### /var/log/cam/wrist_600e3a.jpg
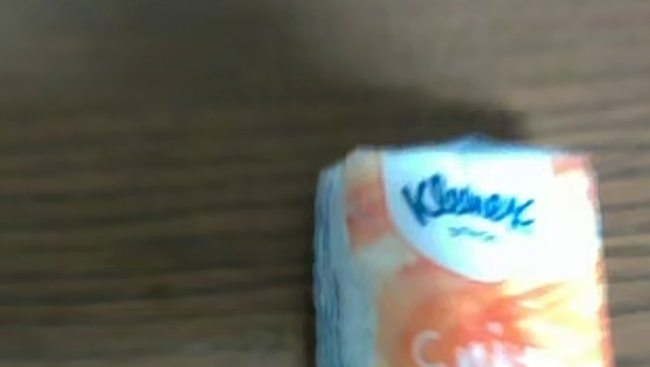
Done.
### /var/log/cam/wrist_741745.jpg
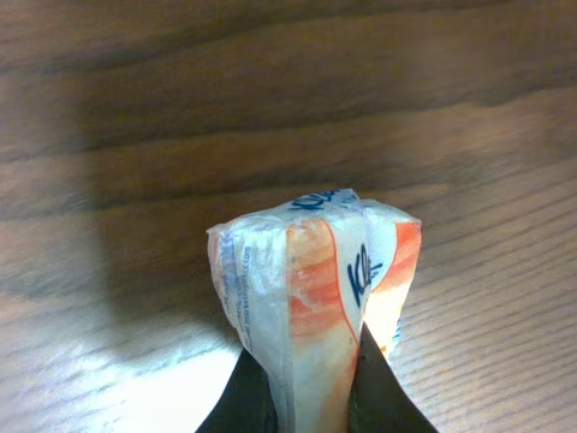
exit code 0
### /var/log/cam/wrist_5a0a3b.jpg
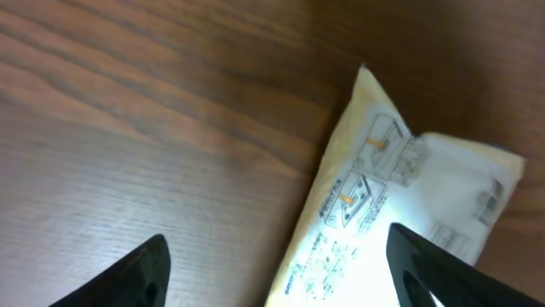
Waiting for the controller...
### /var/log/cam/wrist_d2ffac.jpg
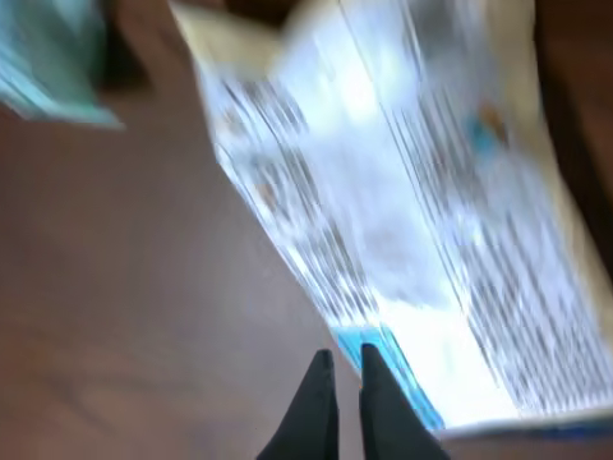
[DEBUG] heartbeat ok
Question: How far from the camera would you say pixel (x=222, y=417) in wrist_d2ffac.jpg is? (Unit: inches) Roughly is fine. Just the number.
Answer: 10

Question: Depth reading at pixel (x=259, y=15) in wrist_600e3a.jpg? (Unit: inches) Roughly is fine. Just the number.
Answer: 6

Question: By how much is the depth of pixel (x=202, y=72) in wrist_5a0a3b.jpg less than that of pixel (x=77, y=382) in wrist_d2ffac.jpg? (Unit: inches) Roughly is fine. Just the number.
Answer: 5

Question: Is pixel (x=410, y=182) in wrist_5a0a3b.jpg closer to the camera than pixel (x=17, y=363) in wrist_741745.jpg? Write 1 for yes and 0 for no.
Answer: 0

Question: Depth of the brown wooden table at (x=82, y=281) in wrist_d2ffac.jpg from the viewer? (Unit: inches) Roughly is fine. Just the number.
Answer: 10

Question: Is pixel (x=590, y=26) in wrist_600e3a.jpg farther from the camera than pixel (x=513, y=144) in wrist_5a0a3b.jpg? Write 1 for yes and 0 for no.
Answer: 0

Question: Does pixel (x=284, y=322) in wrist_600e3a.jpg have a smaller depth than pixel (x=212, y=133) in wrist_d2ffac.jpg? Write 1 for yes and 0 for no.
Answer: 1

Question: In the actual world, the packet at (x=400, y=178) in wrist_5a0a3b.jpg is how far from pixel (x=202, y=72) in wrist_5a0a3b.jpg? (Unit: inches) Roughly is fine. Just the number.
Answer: 5

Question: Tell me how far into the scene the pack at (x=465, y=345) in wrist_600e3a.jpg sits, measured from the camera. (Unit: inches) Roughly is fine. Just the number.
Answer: 5

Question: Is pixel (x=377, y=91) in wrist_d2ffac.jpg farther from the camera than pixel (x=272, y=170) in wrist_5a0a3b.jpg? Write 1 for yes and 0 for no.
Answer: 0

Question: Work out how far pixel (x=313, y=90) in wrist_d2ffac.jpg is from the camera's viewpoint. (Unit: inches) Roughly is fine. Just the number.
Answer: 6

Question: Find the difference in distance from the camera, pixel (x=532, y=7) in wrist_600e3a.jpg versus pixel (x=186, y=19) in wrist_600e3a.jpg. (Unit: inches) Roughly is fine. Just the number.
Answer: 1

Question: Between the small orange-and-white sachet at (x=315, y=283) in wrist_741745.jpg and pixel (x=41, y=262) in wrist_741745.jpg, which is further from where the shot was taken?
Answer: pixel (x=41, y=262) in wrist_741745.jpg

